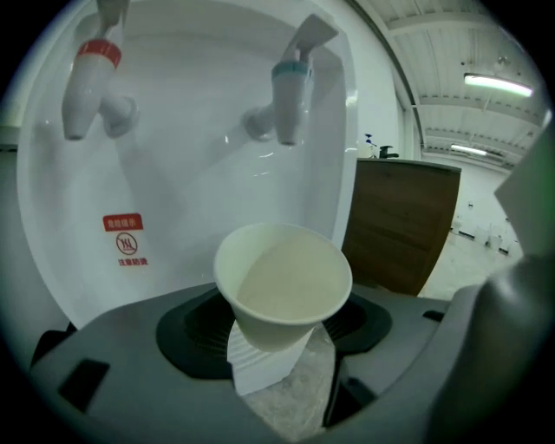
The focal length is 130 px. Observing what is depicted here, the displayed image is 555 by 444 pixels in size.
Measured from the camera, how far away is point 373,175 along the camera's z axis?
0.475 meters

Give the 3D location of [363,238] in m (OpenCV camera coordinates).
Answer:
(0.415, 0.080, 0.572)

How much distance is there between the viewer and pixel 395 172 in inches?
15.44

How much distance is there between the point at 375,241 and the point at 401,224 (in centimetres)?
14.5

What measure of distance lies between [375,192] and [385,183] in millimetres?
56

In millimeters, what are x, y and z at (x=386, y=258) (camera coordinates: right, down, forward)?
(484, 168, 481)

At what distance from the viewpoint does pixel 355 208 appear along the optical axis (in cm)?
58.4

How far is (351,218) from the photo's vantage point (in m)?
0.614

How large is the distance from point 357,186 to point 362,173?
0.214 feet

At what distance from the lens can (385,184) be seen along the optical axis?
17.36 inches

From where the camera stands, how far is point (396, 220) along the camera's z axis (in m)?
0.428

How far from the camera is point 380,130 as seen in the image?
2.291ft

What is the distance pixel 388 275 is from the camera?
0.471m
